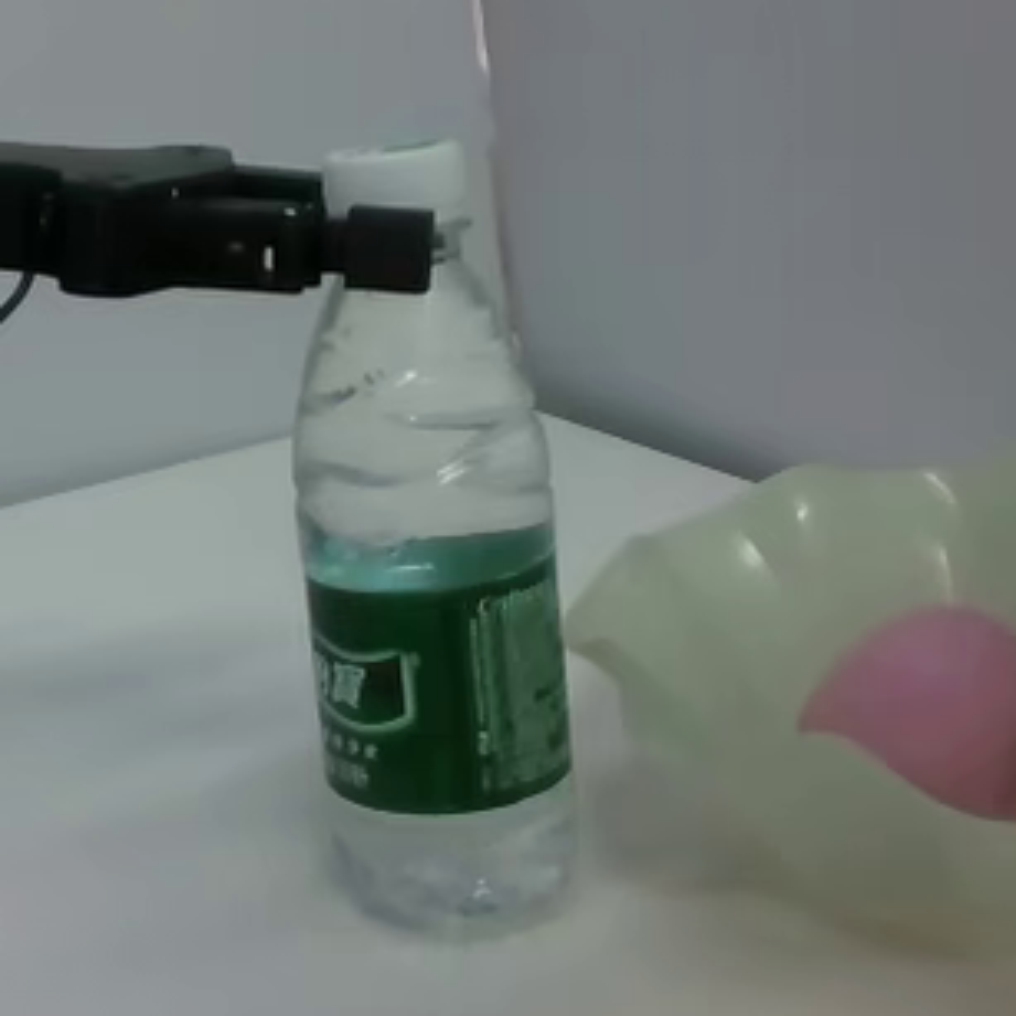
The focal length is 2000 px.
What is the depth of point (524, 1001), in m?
0.439
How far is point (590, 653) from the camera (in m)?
0.484
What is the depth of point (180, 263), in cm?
43.6
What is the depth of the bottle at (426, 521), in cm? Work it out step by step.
Physical size ~ 17.9 cm
Endpoints: (393, 151), (463, 928)
Size in the image = sqrt((463 - 393)**2 + (928 - 151)**2) = 780 px
Depth = focal length * physical size / size in the image = 2000 * 17.9 / 780 = 45.9 cm
